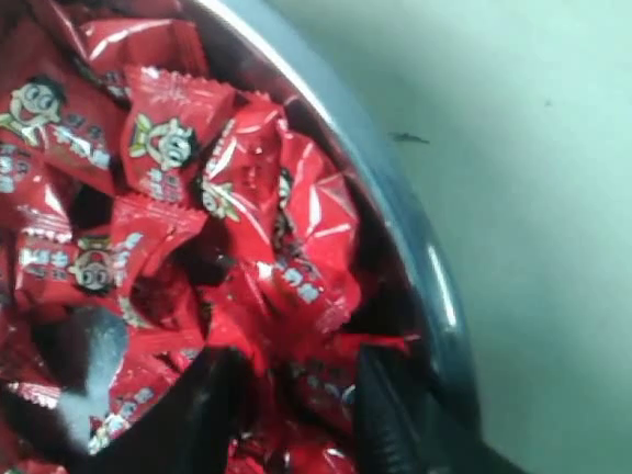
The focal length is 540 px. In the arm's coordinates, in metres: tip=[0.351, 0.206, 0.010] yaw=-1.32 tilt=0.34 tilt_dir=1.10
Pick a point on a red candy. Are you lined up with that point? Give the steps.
Red candy: at (180, 112)
Going straight down, the gripper lands at: (302, 371)
Error right in the picture ≈ -0.031 m
Error up in the picture ≈ 0.060 m
Picture right, in the arm's axes = (cos(yaw), sin(yaw)) = (cos(-1.32), sin(-1.32)) = (0.248, -0.969)
Picture up, in the arm's axes = (-sin(yaw), cos(yaw)) = (0.969, 0.248)
Move = error right × picture right + error up × picture up = -0.031 × (0.248, -0.969) + 0.060 × (0.969, 0.248) = (0.050, 0.045) m
Target = tip + move = (0.351, 0.206) + (0.050, 0.045) = (0.401, 0.251) m
Length of the move = √(0.050² + 0.045²) = 0.067 m
Lined up (within 0.02 m)? 0.067 ≥ 0.02, so no
